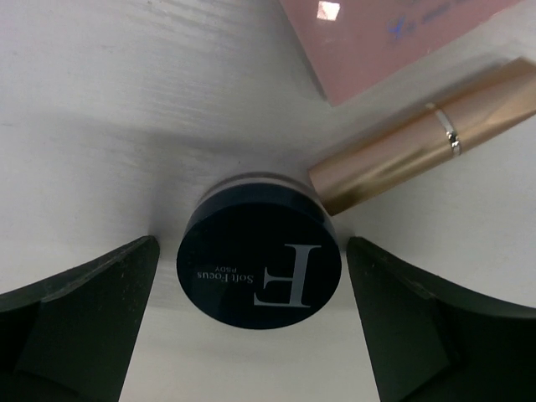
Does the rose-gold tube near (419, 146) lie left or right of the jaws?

Right.

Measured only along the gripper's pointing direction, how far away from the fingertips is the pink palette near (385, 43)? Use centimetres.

2.5 centimetres.

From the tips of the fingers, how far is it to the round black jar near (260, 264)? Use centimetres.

2.6 centimetres.

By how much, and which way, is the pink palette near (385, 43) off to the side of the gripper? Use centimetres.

4.4 centimetres right.

